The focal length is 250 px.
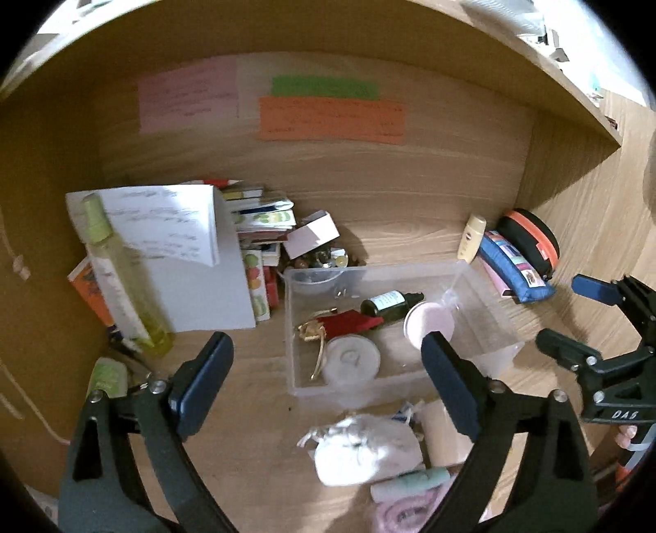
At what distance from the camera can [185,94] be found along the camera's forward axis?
9.30 inches

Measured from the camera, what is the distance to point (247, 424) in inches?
8.57

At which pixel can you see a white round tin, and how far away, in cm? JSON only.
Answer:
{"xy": [352, 361], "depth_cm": 25.7}

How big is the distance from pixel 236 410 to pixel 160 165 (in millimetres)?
337

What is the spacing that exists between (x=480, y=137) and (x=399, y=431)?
0.462 metres

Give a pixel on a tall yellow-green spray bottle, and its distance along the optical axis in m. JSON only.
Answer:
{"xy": [123, 283], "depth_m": 0.201}

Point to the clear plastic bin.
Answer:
(484, 303)

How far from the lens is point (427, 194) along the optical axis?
404mm

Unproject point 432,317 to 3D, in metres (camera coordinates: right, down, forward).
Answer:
(0.123, 0.061, 0.274)

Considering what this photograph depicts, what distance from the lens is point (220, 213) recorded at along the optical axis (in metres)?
0.212

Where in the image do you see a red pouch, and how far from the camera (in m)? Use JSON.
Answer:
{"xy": [348, 322], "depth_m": 0.296}

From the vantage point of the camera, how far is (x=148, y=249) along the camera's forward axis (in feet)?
0.652

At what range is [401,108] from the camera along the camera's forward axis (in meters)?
0.308

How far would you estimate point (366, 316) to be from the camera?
0.305 meters

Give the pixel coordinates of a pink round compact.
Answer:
(430,328)

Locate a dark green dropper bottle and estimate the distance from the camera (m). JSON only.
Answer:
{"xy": [389, 303], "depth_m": 0.313}

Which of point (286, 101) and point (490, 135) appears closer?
point (286, 101)

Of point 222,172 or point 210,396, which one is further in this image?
point 222,172

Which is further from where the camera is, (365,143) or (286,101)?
(365,143)

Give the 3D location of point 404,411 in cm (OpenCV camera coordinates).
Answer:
(8.3, 15.8, 23.0)

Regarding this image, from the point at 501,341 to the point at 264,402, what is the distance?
291mm

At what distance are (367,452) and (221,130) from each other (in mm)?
384

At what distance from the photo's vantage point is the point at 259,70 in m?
0.244
